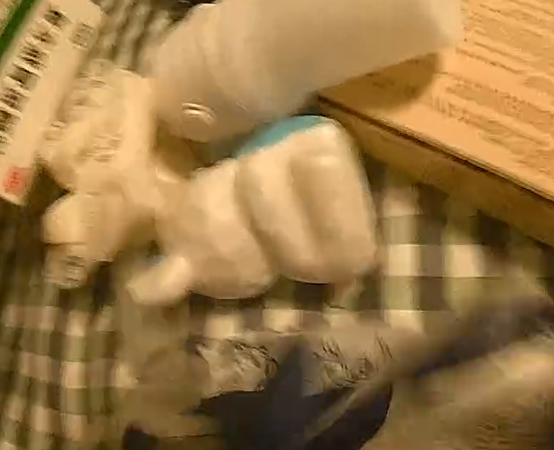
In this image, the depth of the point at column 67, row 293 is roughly 20.1 cm.
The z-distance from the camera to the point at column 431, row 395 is 8.8 cm.
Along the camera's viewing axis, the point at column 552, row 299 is 13.2 cm out.
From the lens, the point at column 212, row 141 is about 16.3 cm away.
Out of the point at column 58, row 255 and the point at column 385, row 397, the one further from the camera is the point at column 58, row 255.
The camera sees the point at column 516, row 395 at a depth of 8.3 cm.
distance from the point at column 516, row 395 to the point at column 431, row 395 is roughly 1.6 cm
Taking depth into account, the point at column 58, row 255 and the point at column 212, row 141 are 6.2 cm apart.
